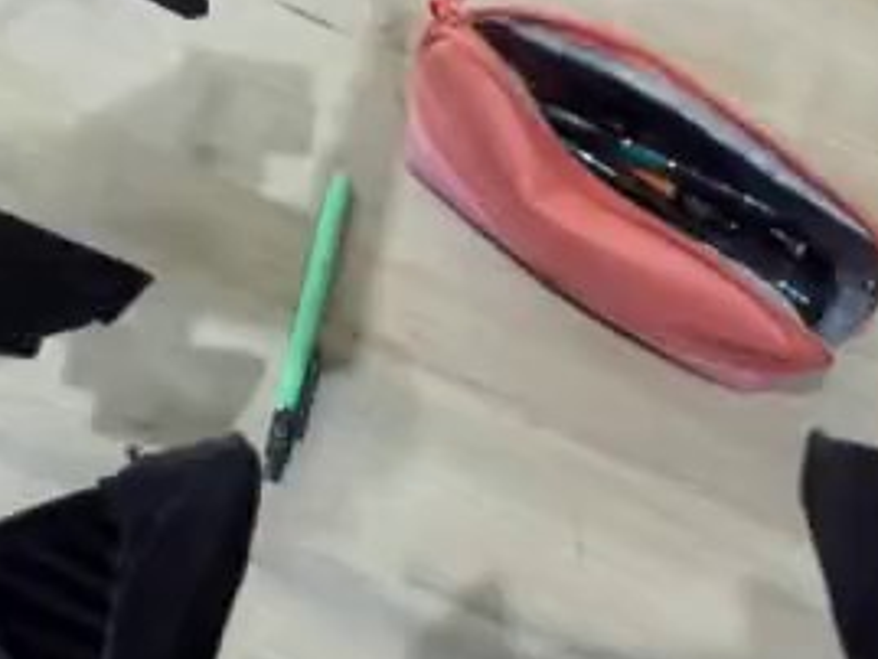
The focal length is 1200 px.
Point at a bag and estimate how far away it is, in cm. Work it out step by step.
Position in the image: (579, 148)
Edges: (422, 37), (838, 342)
Size in the image = sqrt((838 - 422)^2 + (342 - 37)^2) = 516 px
Physical size ≈ 22.4 cm
Depth = focal length * physical size / size in the image = 1200 * 22.4 / 516 = 52.1 cm
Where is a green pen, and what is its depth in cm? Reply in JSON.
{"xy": [301, 353], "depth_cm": 53.9}
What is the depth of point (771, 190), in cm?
49.4
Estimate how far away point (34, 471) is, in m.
0.532
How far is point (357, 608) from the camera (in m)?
0.529
